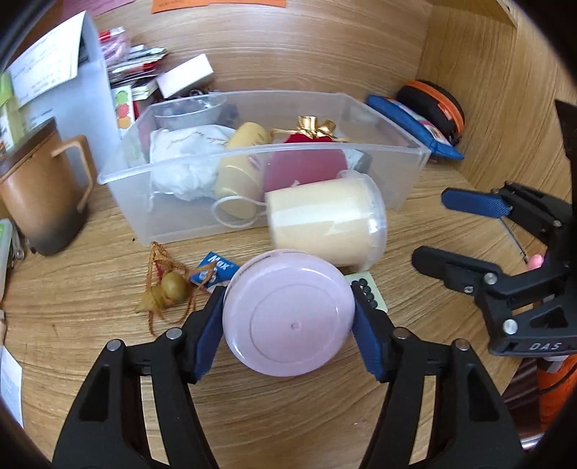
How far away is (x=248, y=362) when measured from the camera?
0.085 meters

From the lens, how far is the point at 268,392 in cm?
10.0

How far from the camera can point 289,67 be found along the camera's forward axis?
29.8 cm

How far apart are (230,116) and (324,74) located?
0.215 meters

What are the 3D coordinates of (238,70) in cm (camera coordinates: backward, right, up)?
(-27.7, -8.0, 26.0)

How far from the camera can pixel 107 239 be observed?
0.151 m

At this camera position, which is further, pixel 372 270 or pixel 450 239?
pixel 450 239

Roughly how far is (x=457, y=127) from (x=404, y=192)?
0.798ft

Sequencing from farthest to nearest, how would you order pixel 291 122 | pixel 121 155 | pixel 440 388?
pixel 291 122, pixel 121 155, pixel 440 388

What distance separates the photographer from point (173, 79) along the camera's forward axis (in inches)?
7.95

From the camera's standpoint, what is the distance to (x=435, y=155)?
285 millimetres

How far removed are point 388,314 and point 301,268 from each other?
94 mm

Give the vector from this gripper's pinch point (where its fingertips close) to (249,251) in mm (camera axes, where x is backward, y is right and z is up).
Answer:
(-34, -29, 21)

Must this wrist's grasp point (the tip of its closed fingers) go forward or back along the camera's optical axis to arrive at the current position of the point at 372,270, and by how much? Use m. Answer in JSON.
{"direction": "forward", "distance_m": 0.034}

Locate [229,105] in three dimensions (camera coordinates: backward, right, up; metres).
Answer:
(-0.227, -0.070, 0.153)

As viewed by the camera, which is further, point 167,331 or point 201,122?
point 201,122

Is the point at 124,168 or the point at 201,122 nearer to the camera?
the point at 124,168

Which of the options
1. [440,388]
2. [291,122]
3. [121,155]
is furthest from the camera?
[291,122]

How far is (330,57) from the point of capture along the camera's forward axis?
297 millimetres

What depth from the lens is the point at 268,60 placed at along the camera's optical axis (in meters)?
0.278

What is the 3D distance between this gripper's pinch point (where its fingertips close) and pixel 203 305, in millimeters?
56

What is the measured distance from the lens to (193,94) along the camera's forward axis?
0.769ft

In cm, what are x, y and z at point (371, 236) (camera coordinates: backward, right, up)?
(-11.7, 4.6, -0.1)

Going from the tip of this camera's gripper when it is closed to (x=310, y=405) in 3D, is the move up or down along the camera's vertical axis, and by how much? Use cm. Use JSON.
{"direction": "down", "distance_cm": 6.2}

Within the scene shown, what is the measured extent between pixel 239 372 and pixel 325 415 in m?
0.056

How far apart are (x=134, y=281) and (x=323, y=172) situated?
0.161 m

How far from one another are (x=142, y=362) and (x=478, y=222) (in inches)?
14.83
